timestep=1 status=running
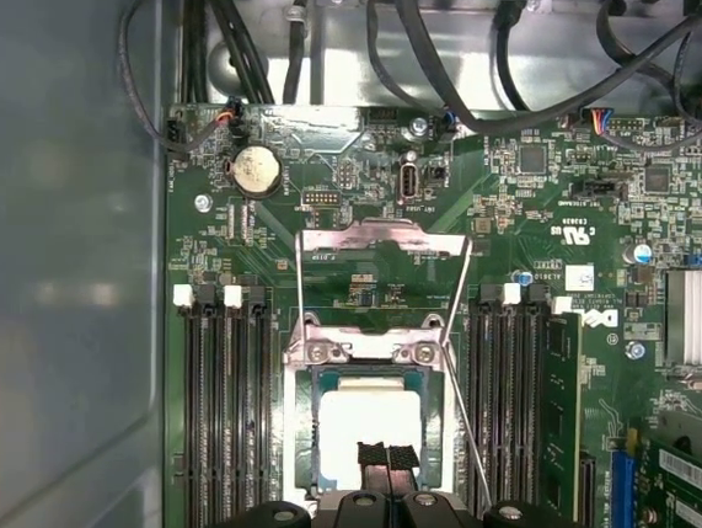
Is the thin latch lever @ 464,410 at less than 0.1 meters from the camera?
no
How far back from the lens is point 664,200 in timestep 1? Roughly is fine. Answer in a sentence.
Relative to the camera, point 664,200 in timestep 1 sits at a depth of 0.22 meters.
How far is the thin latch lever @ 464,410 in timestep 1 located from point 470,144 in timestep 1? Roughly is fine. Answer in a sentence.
The actual distance between the thin latch lever @ 464,410 in timestep 1 and point 470,144 in timestep 1 is close to 0.12 meters.
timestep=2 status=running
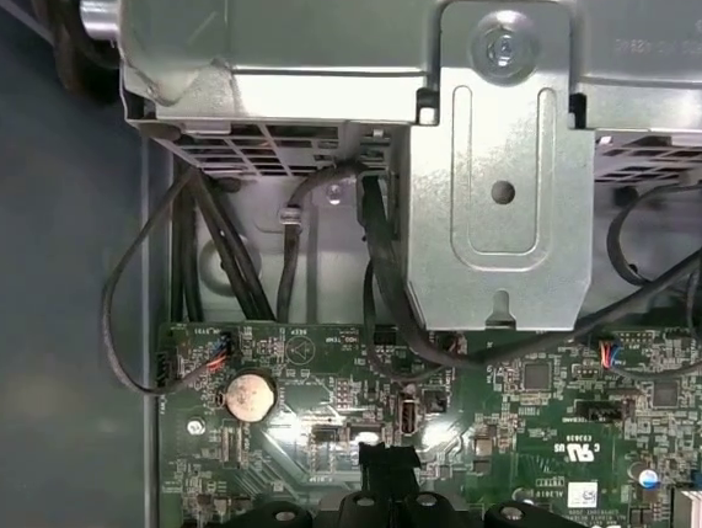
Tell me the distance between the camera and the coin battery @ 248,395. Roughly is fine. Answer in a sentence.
Along the camera's viewing axis, the coin battery @ 248,395 is 0.20 meters out.
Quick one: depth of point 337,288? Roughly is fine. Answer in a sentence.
The camera is separated from point 337,288 by 0.22 meters.
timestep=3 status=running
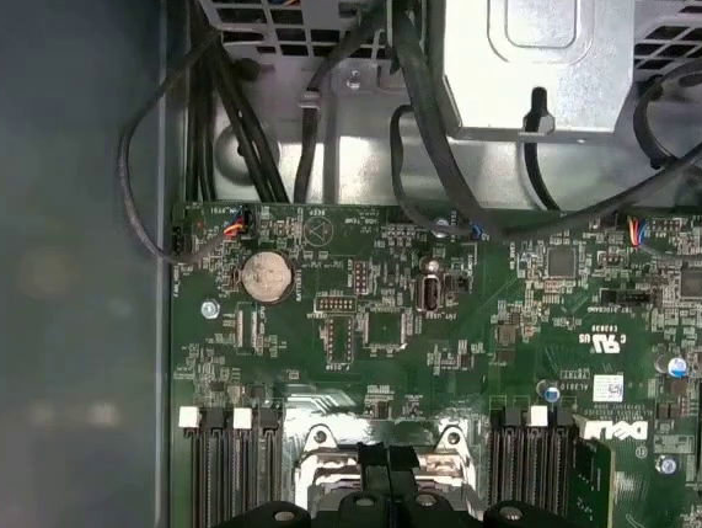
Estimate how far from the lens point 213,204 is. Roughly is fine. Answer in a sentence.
Along the camera's viewing axis, point 213,204 is 0.20 meters out.
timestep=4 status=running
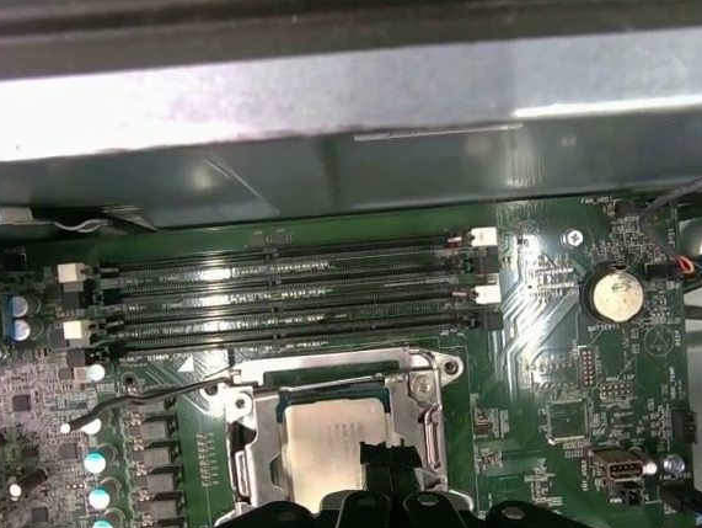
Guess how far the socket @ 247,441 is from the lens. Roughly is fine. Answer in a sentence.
Relative to the camera, the socket @ 247,441 sits at a depth of 0.19 meters.
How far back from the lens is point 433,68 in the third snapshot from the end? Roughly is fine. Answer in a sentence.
The image puts point 433,68 in the third snapshot from the end at a depth of 0.13 meters.
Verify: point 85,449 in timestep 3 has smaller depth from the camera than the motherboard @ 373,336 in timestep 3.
yes
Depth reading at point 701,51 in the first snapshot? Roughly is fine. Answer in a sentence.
The z-distance from the camera to point 701,51 in the first snapshot is 0.23 meters.
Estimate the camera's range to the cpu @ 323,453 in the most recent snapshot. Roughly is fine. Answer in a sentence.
The distance from the camera to the cpu @ 323,453 in the most recent snapshot is 0.18 meters.
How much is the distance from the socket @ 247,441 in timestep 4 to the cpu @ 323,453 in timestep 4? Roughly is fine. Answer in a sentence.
The Euclidean distance from the socket @ 247,441 in timestep 4 to the cpu @ 323,453 in timestep 4 measures 0.03 meters.
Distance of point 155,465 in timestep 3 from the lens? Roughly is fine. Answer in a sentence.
The depth of point 155,465 in timestep 3 is 0.19 meters.
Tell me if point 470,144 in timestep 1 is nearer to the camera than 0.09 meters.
no
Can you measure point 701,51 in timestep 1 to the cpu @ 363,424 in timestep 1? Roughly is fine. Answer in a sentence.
The actual distance between point 701,51 in timestep 1 and the cpu @ 363,424 in timestep 1 is close to 0.24 meters.
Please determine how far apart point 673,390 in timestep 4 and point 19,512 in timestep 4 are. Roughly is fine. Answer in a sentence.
The distance from point 673,390 in timestep 4 to point 19,512 in timestep 4 is 0.27 meters.
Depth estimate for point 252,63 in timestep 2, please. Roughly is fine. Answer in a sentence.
The camera sees point 252,63 in timestep 2 at a depth of 0.12 meters.
